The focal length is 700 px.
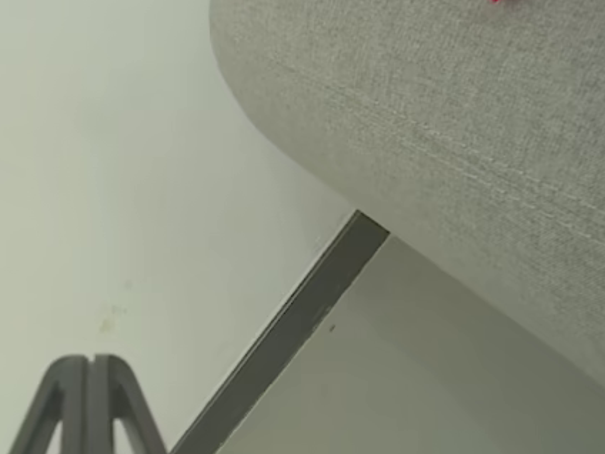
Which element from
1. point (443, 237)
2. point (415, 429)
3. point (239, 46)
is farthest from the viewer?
point (415, 429)

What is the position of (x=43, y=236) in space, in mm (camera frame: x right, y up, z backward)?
(-223, -3, -596)

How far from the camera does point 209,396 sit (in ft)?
2.445

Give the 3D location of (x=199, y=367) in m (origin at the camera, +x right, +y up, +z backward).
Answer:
(-0.104, -0.144, -0.725)

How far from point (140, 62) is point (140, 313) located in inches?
9.17

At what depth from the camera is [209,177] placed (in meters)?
0.639

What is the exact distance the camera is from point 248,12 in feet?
1.385

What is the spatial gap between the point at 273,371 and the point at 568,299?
0.541 metres

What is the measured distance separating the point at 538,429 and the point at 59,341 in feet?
1.353

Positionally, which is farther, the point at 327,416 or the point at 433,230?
the point at 327,416

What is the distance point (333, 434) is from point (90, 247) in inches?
11.61

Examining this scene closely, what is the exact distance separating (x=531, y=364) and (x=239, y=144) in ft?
0.967

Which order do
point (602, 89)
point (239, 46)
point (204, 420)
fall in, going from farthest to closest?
point (204, 420) → point (239, 46) → point (602, 89)

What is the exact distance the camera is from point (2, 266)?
1.936 ft

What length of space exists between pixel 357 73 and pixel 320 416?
45.8 cm

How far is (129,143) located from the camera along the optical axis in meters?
0.596

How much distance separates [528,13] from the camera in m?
0.247

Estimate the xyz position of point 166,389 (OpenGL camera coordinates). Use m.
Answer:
(-0.138, -0.167, -0.718)

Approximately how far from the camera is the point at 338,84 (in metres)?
0.338

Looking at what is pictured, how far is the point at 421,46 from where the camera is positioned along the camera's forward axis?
28.7cm

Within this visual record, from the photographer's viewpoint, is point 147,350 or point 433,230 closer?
point 433,230

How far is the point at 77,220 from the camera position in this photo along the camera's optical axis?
60.3cm
